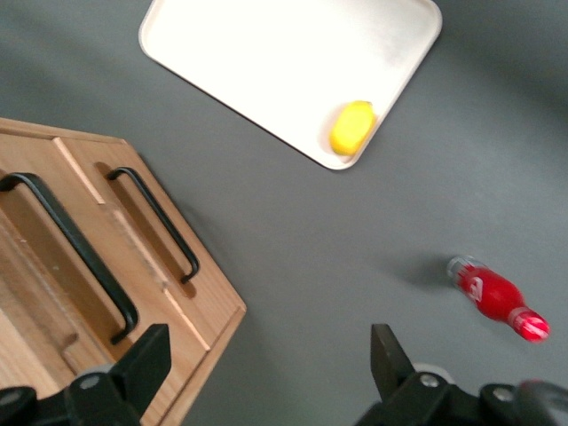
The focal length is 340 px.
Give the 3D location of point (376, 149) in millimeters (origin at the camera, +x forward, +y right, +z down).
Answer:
(513, 133, -96)

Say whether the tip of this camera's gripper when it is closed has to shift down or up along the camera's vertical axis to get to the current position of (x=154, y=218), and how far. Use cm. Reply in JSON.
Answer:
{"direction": "up", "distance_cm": 4.6}

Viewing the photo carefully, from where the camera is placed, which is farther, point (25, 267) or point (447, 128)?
point (447, 128)

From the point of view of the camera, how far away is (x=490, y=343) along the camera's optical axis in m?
0.538

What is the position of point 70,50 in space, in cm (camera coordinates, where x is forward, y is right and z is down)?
(54.2, -34.9, -26.2)

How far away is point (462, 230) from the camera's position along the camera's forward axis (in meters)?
0.516

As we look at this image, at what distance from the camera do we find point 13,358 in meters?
0.228

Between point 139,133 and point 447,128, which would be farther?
point 139,133

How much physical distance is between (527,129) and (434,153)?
5.19 inches

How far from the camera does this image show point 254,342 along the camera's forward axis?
0.582m

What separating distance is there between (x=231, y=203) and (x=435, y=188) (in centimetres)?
31.5

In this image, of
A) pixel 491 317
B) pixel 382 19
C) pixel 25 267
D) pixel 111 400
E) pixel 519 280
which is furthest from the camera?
pixel 519 280

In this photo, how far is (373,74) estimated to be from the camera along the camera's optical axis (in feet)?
1.628

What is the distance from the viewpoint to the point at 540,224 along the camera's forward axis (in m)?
0.503

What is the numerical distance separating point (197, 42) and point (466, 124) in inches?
16.47

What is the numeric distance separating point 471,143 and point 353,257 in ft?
0.797

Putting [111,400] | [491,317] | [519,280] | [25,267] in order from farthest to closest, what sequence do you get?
1. [519,280]
2. [491,317]
3. [25,267]
4. [111,400]

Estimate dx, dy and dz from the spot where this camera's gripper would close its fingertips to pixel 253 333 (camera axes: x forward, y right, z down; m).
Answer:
(0.425, -0.050, 0.150)

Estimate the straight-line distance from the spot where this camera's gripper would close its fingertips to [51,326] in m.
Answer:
0.195

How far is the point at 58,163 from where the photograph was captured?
0.375 m

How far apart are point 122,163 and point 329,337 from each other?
1.375 feet

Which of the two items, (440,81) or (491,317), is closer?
(491,317)

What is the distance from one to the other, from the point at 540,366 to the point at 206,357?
517 millimetres

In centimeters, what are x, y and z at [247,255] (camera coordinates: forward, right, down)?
(56.1, -6.7, 6.8)

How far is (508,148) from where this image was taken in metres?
0.492

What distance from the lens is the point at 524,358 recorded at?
0.536 meters

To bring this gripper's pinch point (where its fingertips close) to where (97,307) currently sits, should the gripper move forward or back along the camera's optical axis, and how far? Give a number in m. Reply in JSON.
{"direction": "forward", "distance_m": 0.141}
